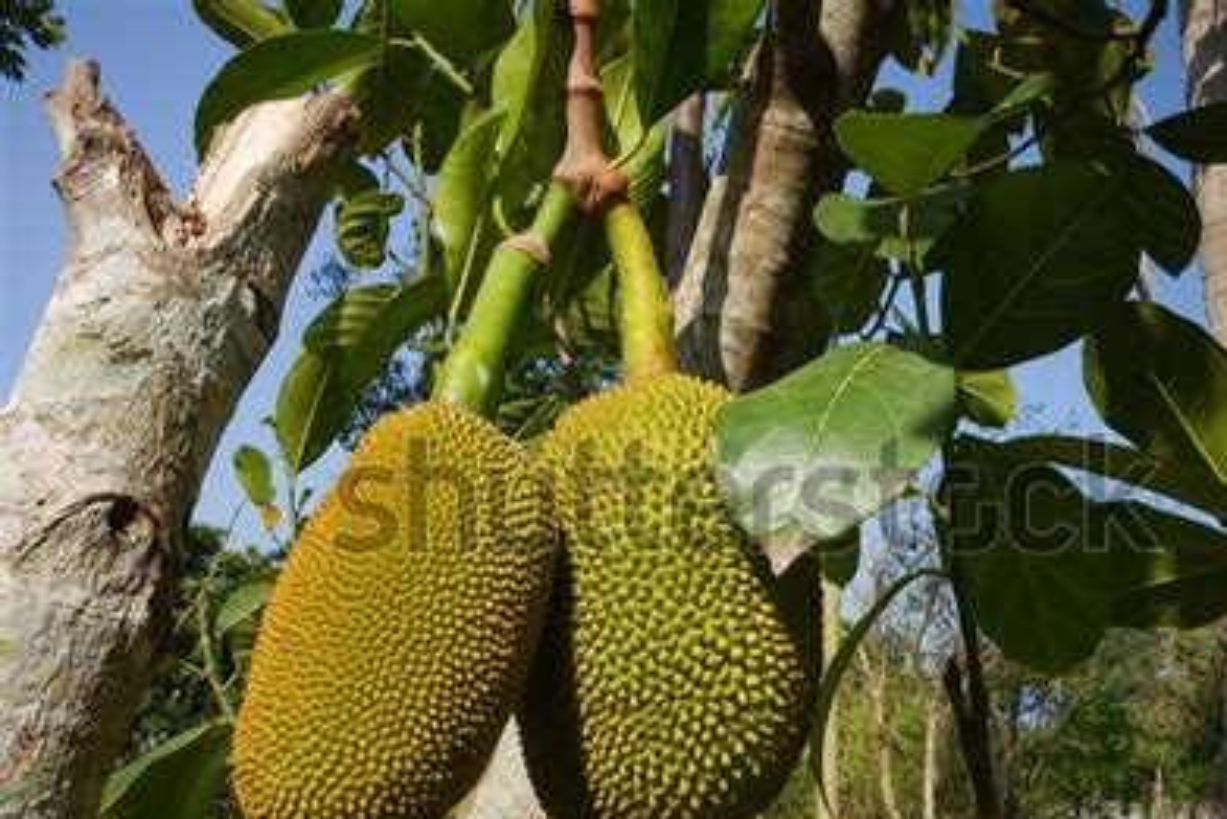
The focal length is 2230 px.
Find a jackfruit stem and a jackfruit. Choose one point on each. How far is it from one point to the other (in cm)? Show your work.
Jackfruit stem: pixel (500, 312), depth ≈ 164.6 cm
Jackfruit: pixel (663, 638), depth ≈ 152.6 cm
Gap across the image ≈ 26.6 cm
Depth gap = 164.6 − 152.6 = 12.0 cm
Straight-line distance = √(gap across the image² + depth gap²) = √(26.6² + 12.0²) = 29.2 cm
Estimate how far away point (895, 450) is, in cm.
137.7
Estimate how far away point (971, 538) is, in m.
1.692
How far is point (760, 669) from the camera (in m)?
1.526
